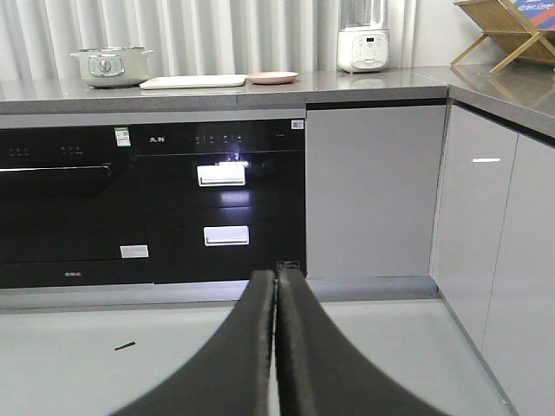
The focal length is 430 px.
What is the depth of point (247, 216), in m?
1.559
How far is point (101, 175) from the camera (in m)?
1.469
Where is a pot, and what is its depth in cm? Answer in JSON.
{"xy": [105, 67], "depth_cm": 152.0}
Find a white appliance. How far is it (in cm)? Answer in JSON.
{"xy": [362, 38], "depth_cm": 171.4}
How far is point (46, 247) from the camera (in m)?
1.584
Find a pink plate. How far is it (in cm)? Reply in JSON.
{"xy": [258, 77], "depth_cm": 160.7}
